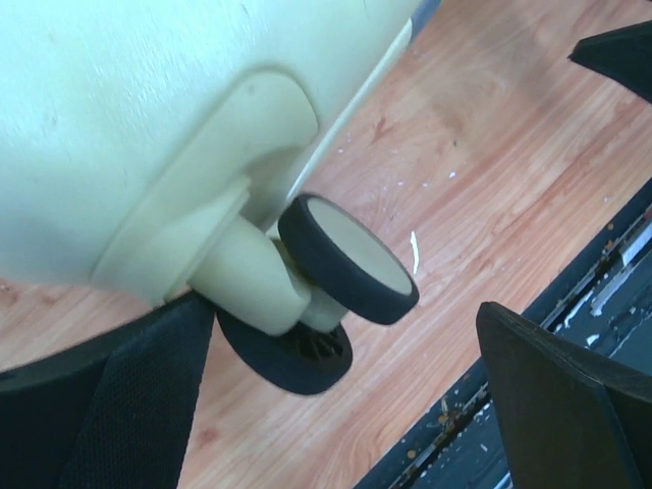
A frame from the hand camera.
Under 0.12m from the camera, pixel (x=5, y=160)? Format: JSON
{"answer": true}
Camera-to-black-and-cream caster wheel located at (x=349, y=260) range? Use m. Format: JSON
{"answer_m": 0.125}
Tell me if pixel (x=588, y=35) is farther away than the luggage located at (x=64, y=122). Format: JSON
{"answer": true}
Where along the depth axis is pixel (x=390, y=184), counting from the camera? Use m. Format: JSON
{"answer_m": 0.345}
At what distance from the camera does pixel (x=9, y=215) appear? Use m. Format: JSON
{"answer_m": 0.092}
In three-dimensional space, how far apart are the luggage located at (x=64, y=122) and pixel (x=226, y=25)? Use m. Format: JSON
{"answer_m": 0.039}
What is the distance between the camera and pixel (x=192, y=32)? Use m. Format: JSON
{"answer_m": 0.094}
